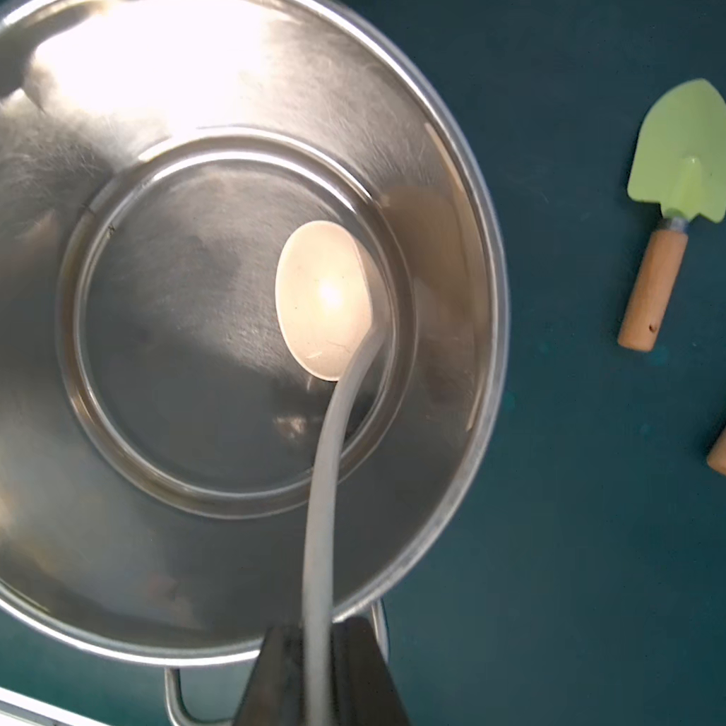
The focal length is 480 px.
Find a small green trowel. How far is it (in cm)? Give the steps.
Location: (688, 140)
Opposite edges: (642, 350), (703, 79)
Apparent size = √((703 - 642)² + (350 - 79)²) = 278 px
Actual size ≈ 19.2 cm
Depth = focal length × actual size / apparent size = 480 × 19.2 / 278 = 33.2 cm
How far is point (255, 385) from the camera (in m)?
0.36
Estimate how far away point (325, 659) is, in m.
0.08
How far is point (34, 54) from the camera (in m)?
0.20
